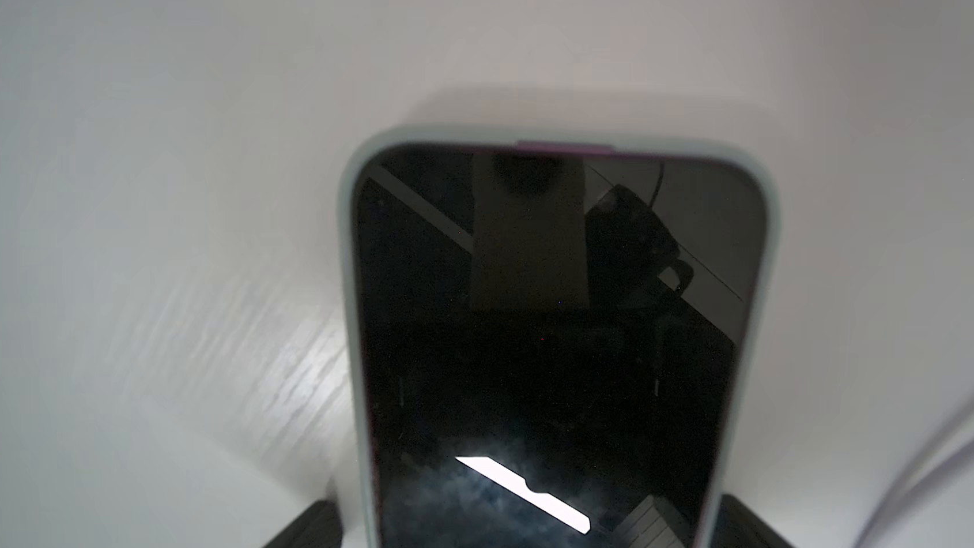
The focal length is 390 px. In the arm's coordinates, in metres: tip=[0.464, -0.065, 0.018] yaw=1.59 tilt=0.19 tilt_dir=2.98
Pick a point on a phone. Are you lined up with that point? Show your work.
Phone: at (542, 470)
Going straight down, the gripper lands at: (529, 507)
Gap right in the picture ≈ 0.003 m
Gap up in the picture ≈ 0.011 m
Picture right, in the arm's axes = (cos(yaw), sin(yaw)) = (cos(1.59), sin(1.59)) = (-0.019, 1.000)
Picture up, in the arm's axes = (-sin(yaw), cos(yaw)) = (-1.000, -0.019)
Move = gap right * picture right + gap up * picture up = 0.003 * (-0.019, 1.000) + 0.011 * (-1.000, -0.019) = (-0.011, 0.003) m
Target = tip + move = (0.464, -0.065) + (-0.011, 0.003) = (0.453, -0.062) m
Distance to move = sqrt((-0.011)^2 + 0.003^2) = 0.011 m
Lined up (within 0.02 m)? 0.011 < 0.02, so yes
